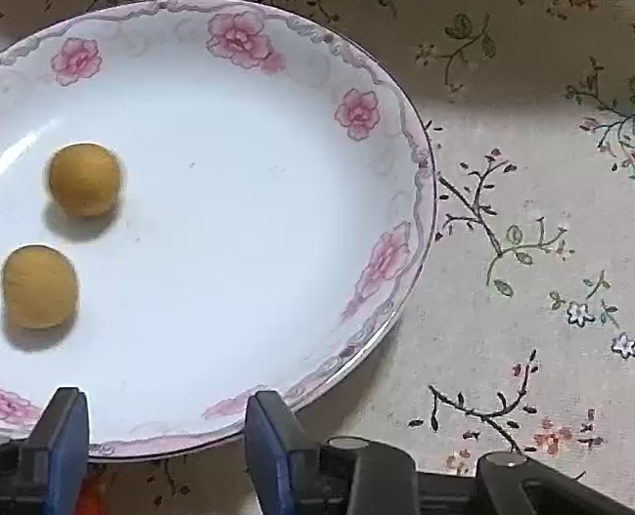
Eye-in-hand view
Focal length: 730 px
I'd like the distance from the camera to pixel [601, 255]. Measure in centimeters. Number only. 23.9
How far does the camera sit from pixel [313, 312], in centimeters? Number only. 21.6
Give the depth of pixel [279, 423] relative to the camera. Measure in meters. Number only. 0.120
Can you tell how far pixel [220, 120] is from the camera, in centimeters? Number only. 26.5
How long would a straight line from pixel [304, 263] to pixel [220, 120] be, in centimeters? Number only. 7.0
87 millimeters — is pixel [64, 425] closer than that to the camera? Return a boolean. False
